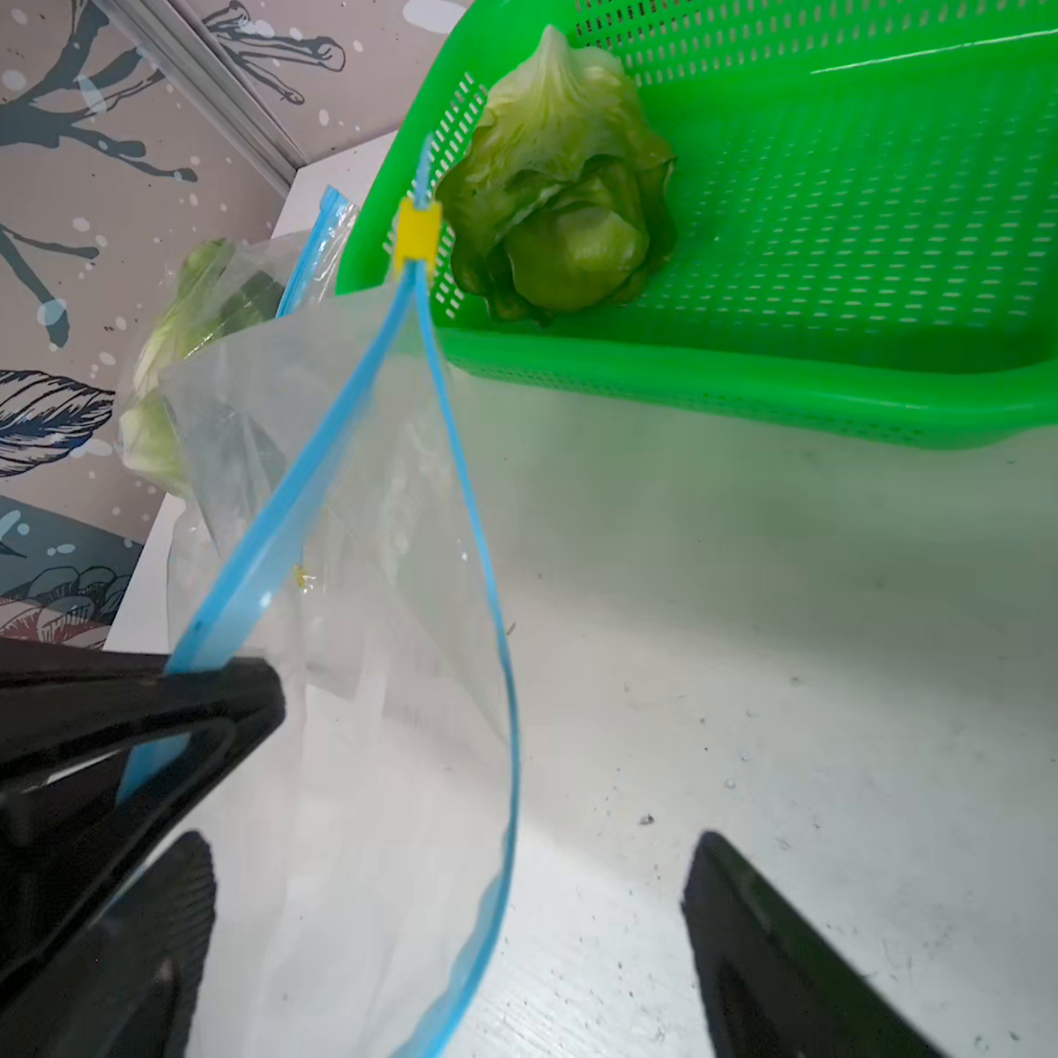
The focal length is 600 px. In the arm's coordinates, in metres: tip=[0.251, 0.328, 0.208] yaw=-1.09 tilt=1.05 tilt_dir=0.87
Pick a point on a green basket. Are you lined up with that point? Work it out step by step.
Green basket: pixel (979, 196)
Where the gripper would land if it went straight down: (712, 858)
Offset right in the picture ~ 0.162 m
Offset up in the picture ~ 0.249 m
Picture right, in the arm's axes = (cos(yaw), sin(yaw)) = (cos(-1.09), sin(-1.09)) = (0.462, -0.887)
Picture up, in the arm's axes = (-sin(yaw), cos(yaw)) = (0.887, 0.462)
Move = offset right * picture right + offset up * picture up = 0.162 * (0.462, -0.887) + 0.249 * (0.887, 0.462) = (0.296, -0.029) m
New position = tip + move = (0.251, 0.328) + (0.296, -0.029) = (0.547, 0.299) m
Length of the move = sqrt(0.296**2 + (-0.029)**2) = 0.297 m
Lined up (within 0.02 m)? 0.297 >= 0.02, so no
